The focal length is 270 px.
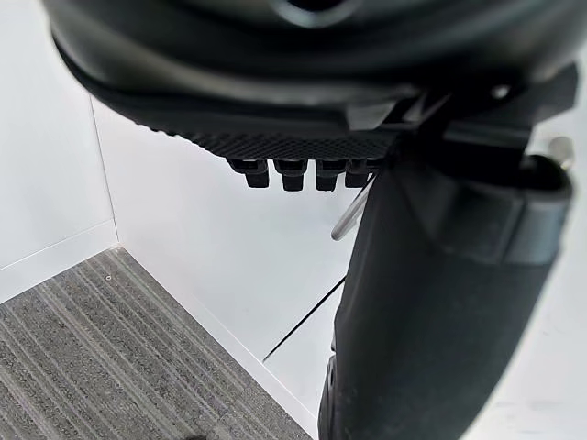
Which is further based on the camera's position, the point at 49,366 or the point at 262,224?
the point at 49,366

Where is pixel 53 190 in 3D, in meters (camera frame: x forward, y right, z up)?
(0.445, -0.410, 0.067)

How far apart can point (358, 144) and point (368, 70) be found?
0.02 meters

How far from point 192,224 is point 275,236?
0.553 feet

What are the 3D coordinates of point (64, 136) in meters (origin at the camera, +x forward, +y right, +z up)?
(0.401, -0.353, 0.139)

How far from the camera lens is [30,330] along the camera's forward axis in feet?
1.63

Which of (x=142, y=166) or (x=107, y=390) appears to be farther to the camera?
(x=107, y=390)

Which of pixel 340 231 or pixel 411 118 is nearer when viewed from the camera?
pixel 411 118

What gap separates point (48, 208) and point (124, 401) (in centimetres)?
36.2

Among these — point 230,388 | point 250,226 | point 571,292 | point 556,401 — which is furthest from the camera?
point 230,388

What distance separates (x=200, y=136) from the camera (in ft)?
0.21

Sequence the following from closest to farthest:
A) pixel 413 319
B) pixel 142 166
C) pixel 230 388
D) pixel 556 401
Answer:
pixel 413 319 < pixel 556 401 < pixel 142 166 < pixel 230 388

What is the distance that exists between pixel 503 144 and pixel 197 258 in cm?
47.0

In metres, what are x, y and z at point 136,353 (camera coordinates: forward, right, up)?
(0.543, -0.336, -0.240)

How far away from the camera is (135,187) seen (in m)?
0.46

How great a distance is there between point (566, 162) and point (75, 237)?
714mm

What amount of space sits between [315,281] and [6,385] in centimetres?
56.2

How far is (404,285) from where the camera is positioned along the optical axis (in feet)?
0.15

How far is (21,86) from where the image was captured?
12.66 inches

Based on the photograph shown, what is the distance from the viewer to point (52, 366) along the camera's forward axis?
482mm

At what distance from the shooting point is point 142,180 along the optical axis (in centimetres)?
43.3

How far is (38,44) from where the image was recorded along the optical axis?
1.005 feet

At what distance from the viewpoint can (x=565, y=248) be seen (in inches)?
6.52
